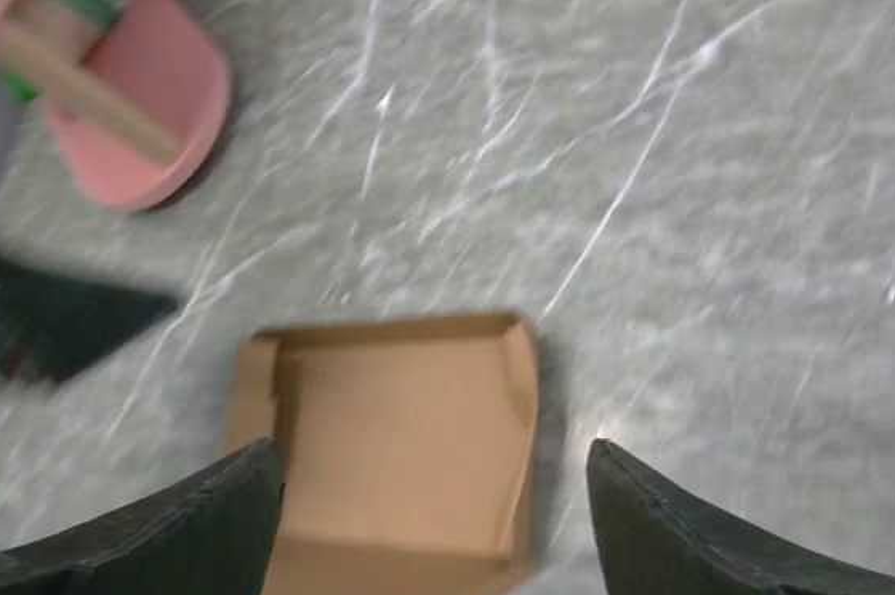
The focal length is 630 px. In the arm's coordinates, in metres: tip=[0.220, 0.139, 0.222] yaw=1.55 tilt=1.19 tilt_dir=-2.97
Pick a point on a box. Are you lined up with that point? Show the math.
Box: pixel (402, 421)
Where the gripper would land if it went straight down: (622, 511)
Offset right in the image ≈ -0.135 m
Offset up in the image ≈ 0.060 m
Image right, in the arm's axes = (cos(yaw), sin(yaw)) = (cos(1.55), sin(1.55)) = (0.021, 1.000)
Image up, in the arm's axes = (-sin(yaw), cos(yaw)) = (-1.000, 0.021)
Move = offset right * image right + offset up * image up = -0.135 * (0.021, 1.000) + 0.060 * (-1.000, 0.021) = (-0.063, -0.134) m
New position = tip + move = (0.220, 0.139) + (-0.063, -0.134) = (0.157, 0.005) m
Length of the move = sqrt((-0.063)^2 + (-0.134)^2) = 0.148 m
Lined up (within 0.02 m)? 0.148 >= 0.02, so no
